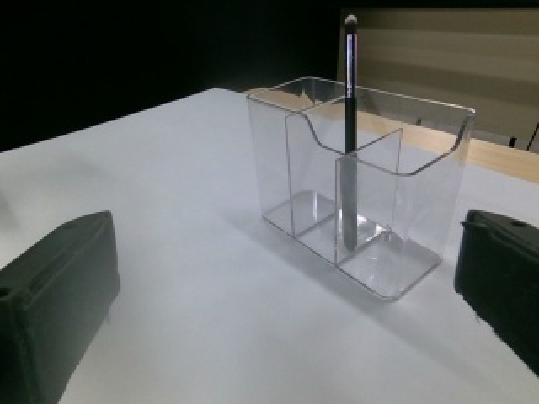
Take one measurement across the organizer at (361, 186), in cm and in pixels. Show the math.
Physical span ≈ 13.1 cm
Edge pixels: (256, 169), (454, 208)
Span in pixels = √((454 - 256)² + (208 - 169)²) = 202 px
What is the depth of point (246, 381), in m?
0.18
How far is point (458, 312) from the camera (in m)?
0.20
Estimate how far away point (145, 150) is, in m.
0.44
